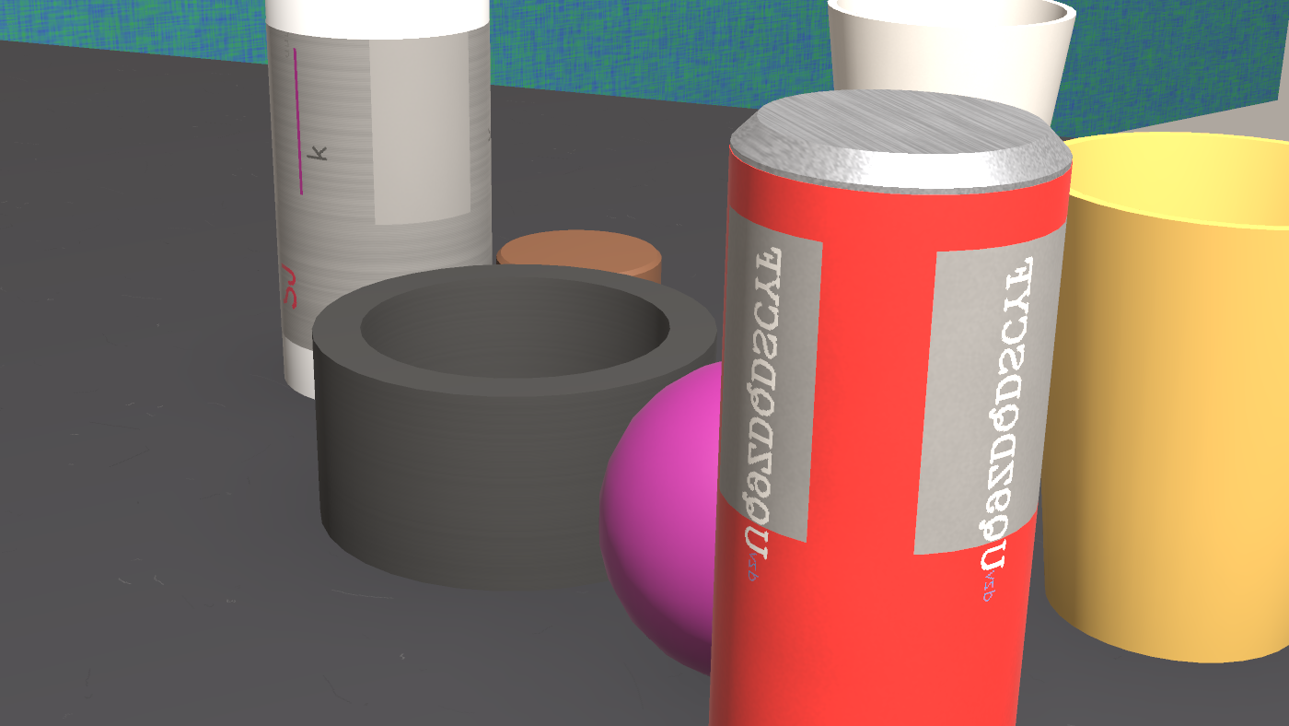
(1) The spot at pixel (783, 629) or the spot at pixel (624, 640): which one is nearer the camera?
Solution: The spot at pixel (783, 629).
(2) From where this photo was taken, how far away is the cup @ (1172, 398)?
Solution: 15 inches.
(3) How far off is the spot at pixel (176, 322) from whoever took this picture?
Solution: 24 inches.
(4) What distance is the spot at pixel (728, 281) from the camera at?
Solution: 12 inches.
(5) Which has the larger depth value, the spot at pixel (1220, 696) or the spot at pixel (998, 358)?
Solution: The spot at pixel (1220, 696).
